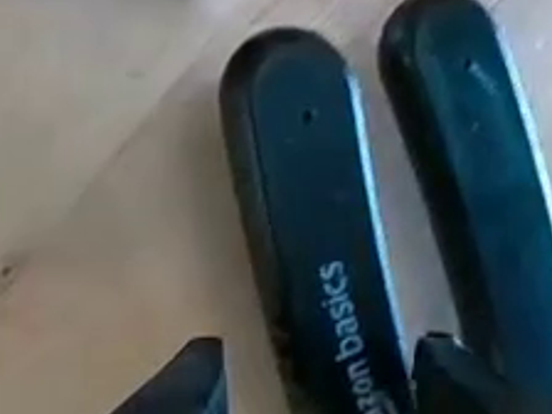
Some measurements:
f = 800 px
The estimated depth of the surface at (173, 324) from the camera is 120 mm.
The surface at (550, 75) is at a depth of 140 mm.
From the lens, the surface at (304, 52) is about 113 mm away.
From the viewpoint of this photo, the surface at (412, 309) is 131 mm away.
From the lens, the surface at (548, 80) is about 140 mm away.
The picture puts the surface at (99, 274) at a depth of 117 mm.
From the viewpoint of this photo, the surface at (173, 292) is 120 mm away.
